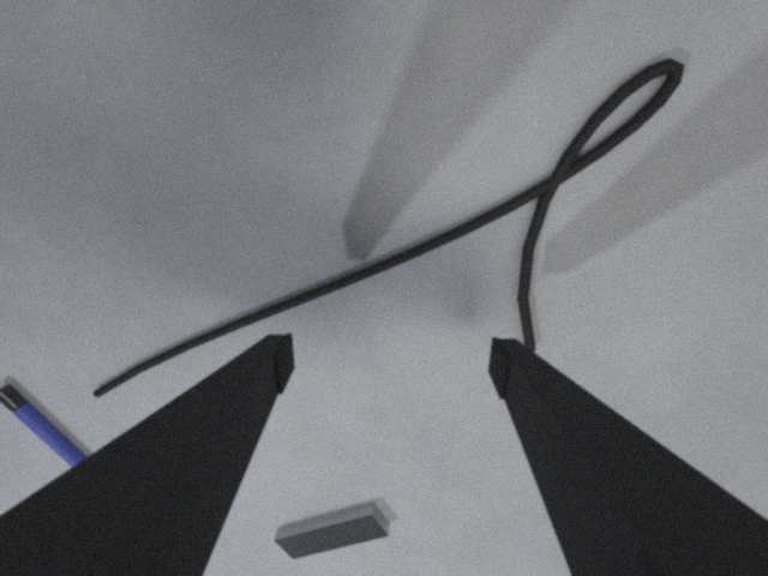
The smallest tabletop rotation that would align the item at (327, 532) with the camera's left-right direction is 28 degrees.
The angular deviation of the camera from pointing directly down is 26 degrees.
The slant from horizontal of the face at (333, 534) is 0 degrees.
